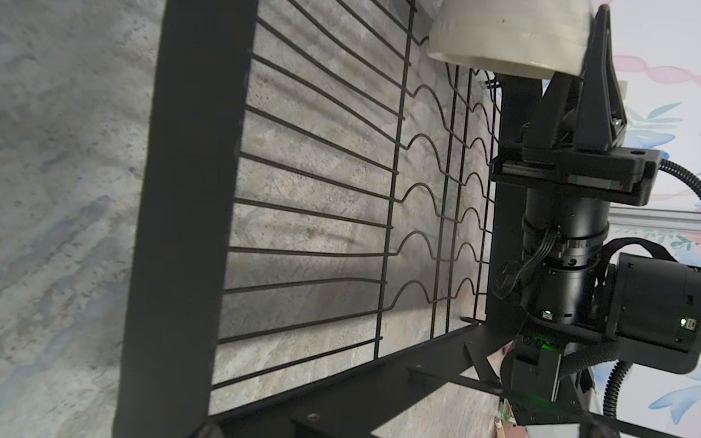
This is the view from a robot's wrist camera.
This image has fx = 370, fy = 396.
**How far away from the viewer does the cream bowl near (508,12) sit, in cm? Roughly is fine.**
~21 cm

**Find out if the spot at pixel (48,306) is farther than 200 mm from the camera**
No

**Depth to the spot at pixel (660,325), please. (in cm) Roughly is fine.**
~22 cm

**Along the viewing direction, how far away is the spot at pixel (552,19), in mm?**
~203 mm

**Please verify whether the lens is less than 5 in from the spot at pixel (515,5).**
No

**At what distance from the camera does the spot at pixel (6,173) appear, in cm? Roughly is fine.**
~13 cm

